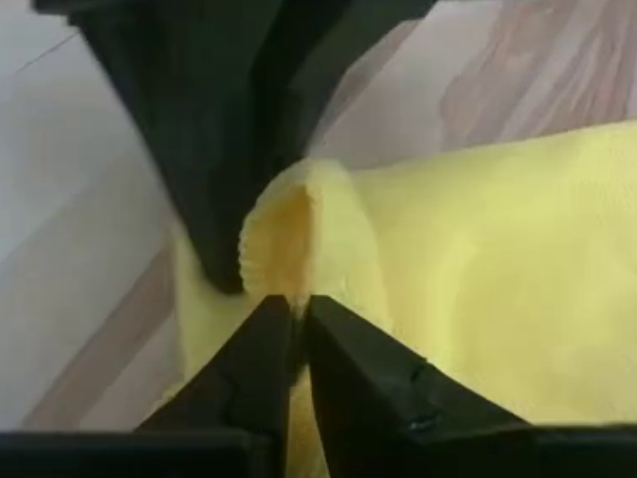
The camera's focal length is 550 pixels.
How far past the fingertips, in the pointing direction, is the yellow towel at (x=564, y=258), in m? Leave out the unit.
0.044
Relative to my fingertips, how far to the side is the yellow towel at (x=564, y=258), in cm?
8.0 to the right
